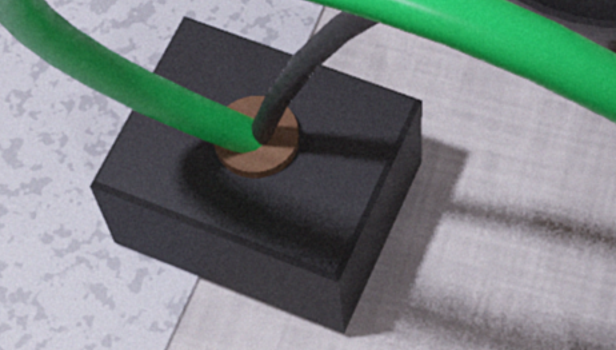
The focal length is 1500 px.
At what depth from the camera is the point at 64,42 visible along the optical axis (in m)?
0.41

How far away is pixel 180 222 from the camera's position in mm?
508

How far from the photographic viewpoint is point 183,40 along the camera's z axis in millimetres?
537

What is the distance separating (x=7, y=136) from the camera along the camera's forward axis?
584 millimetres

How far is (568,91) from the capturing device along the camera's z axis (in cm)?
30.6

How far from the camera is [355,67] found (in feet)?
1.94

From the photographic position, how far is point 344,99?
52.2cm

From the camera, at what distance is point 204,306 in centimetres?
55.1

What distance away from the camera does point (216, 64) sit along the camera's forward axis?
532 millimetres
